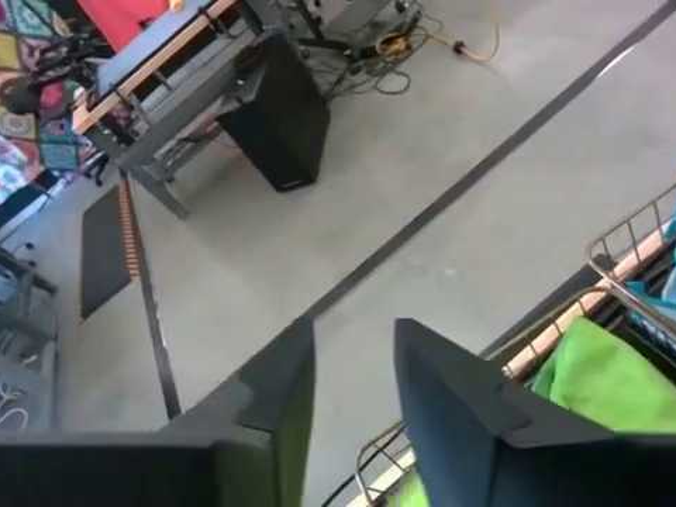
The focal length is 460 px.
<question>Where along the depth axis is the spot at column 385, row 307, counting from the camera? I need it in m. Round it. Just the number.</question>
<answer>1.7</answer>
<question>The spot at column 269, row 97 from the spot at column 147, row 261, distance? I need it in m. Round it. Just the number.</question>
<answer>1.3</answer>
<question>Checking: how far is the spot at column 604, row 103 from my camera right now? I need it in m. Round it. Just the number.</question>
<answer>1.8</answer>
<question>Camera distance of the spot at column 141, row 323? I need it in m. Round it. Just the number.</question>
<answer>2.5</answer>
<question>Tell me the distance from the viewpoint to the spot at column 27, row 54. I need it in m. Round it. Just the number.</question>
<answer>3.9</answer>
<question>Identify whichever of the spot at column 269, row 97 and the spot at column 328, row 140 lies farther from the camera.</question>
<answer>spot at column 328, row 140</answer>
<question>Checking: how far is the spot at column 147, row 261 from my camera right now? I need it in m. Round it. Just the number.</question>
<answer>2.8</answer>
